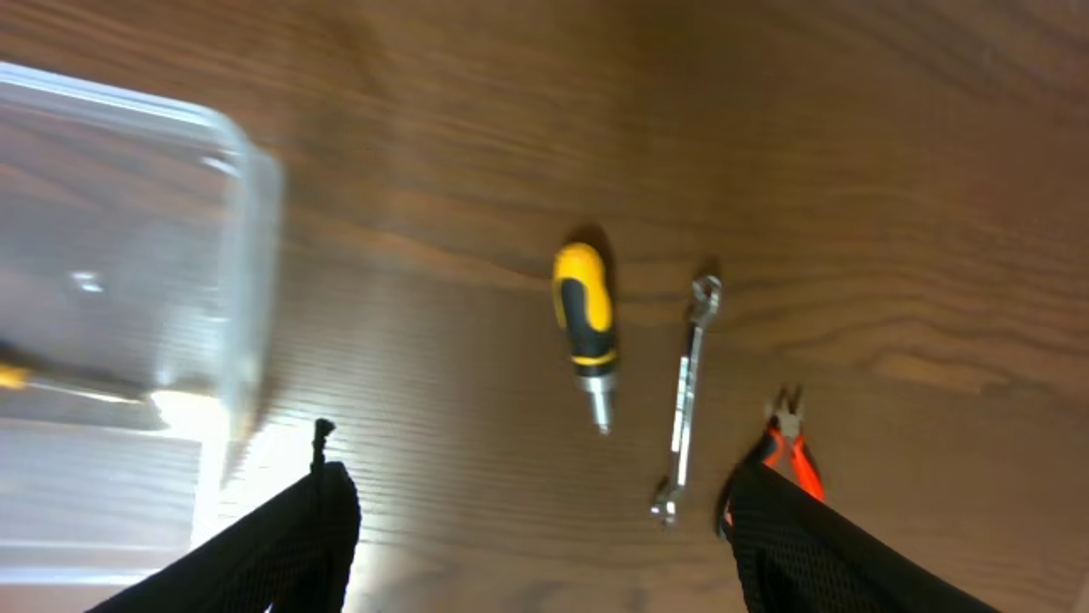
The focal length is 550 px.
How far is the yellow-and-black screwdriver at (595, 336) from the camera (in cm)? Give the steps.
Real size ≈ 2.5 cm
Endpoints: (570, 341), (613, 334)
Size in the image = √((613 − 570)² + (341 − 334)²) = 44 px
Depth = focal length × real size ÷ size in the image = 550 × 2.5 ÷ 44 = 31.2 cm
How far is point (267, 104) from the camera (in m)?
0.279
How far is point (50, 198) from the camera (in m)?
0.267
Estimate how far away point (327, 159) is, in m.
0.289
